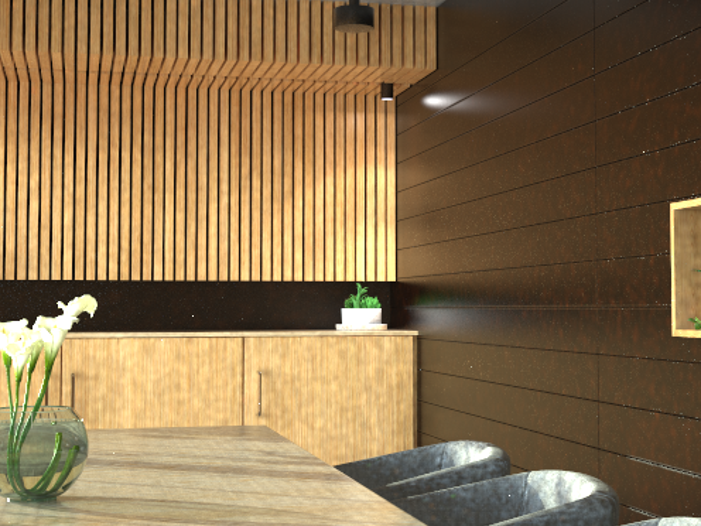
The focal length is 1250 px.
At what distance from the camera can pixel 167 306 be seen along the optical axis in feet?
30.9

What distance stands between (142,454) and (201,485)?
830 millimetres

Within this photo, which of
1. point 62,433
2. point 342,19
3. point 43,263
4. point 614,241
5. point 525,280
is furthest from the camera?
point 43,263

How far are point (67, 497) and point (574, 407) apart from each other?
3295mm

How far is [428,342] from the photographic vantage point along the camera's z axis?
8684 millimetres

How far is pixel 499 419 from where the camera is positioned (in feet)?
23.7

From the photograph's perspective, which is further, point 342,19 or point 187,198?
point 187,198

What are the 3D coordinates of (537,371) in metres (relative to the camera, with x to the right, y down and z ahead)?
(0.99, 0.57, 6.62)

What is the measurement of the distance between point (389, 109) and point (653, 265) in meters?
4.60

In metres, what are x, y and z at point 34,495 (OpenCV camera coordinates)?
(-0.82, 0.60, 3.29)

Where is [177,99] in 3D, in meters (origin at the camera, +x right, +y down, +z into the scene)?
(-1.28, -1.21, 9.28)

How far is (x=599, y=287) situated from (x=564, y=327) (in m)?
0.48

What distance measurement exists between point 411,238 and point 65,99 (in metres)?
2.70

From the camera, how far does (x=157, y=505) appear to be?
128 inches

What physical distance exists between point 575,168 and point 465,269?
1.86 m

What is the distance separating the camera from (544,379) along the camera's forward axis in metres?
6.52

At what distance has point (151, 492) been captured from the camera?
3.49 m

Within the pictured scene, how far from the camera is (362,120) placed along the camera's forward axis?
9571mm

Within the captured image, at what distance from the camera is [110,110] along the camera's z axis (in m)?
9.18

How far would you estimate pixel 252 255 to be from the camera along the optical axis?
9354mm

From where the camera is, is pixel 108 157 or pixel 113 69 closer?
pixel 113 69

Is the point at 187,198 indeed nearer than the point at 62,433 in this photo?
No

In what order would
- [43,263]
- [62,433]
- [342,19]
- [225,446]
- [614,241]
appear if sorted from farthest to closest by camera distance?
[43,263] → [342,19] → [614,241] → [225,446] → [62,433]
